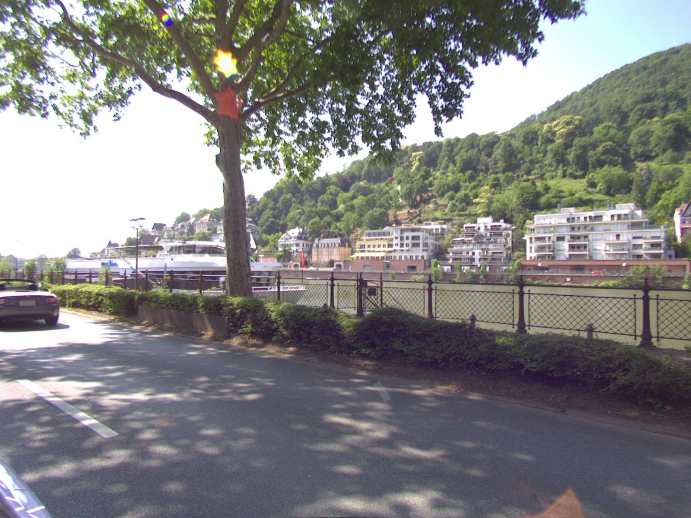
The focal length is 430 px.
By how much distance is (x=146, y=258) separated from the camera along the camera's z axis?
4328cm

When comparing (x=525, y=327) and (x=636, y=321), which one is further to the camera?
(x=525, y=327)

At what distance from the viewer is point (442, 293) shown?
10.8 metres

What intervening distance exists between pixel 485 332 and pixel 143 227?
17193 mm

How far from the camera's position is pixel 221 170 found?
43.8ft

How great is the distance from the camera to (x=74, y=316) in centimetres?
1460

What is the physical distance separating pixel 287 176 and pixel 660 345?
56.4ft

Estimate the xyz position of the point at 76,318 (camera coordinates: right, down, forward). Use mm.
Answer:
(-8728, 1874, 13895)

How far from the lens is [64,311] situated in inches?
431

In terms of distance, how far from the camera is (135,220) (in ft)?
67.8

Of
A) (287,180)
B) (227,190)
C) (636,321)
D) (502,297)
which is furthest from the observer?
(287,180)

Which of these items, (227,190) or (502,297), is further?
(227,190)

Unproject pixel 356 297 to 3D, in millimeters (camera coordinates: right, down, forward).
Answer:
(331, 1191, 13766)

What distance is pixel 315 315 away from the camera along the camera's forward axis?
25.2ft

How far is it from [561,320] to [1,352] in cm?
1061

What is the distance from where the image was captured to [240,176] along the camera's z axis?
12.4 metres

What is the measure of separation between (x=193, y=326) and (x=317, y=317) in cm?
439

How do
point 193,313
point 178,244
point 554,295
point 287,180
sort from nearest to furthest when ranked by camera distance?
point 554,295 → point 193,313 → point 287,180 → point 178,244

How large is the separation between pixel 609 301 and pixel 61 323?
1285 cm

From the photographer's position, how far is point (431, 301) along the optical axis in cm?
1091

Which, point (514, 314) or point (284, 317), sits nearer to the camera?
point (284, 317)

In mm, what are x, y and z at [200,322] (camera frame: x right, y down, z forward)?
(-3479, 1481, 10297)

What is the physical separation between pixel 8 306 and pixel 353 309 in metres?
8.91
